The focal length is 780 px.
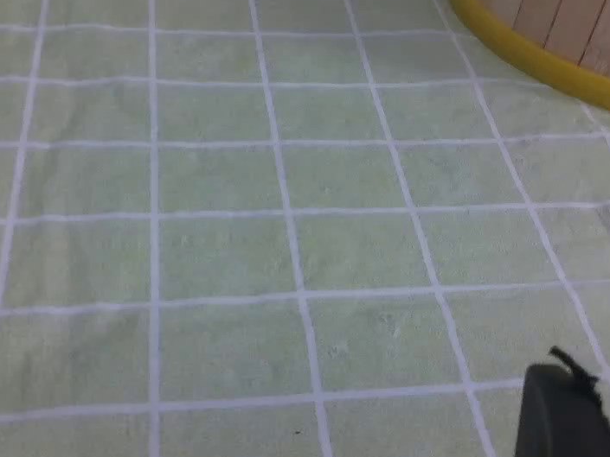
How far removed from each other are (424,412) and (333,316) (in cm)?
4.3

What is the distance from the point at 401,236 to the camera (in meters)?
0.28

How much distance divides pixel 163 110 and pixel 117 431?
5.75 inches

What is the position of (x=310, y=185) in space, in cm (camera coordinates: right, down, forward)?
(0.2, -1.6, 29.7)

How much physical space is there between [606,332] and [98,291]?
6.63 inches

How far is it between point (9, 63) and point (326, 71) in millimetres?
135

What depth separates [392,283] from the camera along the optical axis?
0.27 meters

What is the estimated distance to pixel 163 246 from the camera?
0.872ft

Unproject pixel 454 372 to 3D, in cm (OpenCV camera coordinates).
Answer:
(4.7, 4.5, 24.3)

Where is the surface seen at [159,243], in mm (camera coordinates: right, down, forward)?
(-49, 5, 267)

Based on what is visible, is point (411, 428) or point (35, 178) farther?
point (35, 178)

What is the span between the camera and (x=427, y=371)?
0.24m

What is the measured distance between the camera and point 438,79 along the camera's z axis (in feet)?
1.18

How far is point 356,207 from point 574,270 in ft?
0.27

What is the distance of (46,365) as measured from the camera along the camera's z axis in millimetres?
228

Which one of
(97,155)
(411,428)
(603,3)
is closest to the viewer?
(411,428)

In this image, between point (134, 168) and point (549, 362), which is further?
point (134, 168)

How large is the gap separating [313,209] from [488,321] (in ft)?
0.25

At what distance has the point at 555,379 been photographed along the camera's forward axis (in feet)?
0.35

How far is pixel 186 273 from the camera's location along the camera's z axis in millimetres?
258

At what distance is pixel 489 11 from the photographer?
382mm

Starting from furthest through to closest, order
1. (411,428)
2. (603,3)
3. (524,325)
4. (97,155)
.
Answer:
(603,3), (97,155), (524,325), (411,428)

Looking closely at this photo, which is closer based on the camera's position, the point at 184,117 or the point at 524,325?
the point at 524,325
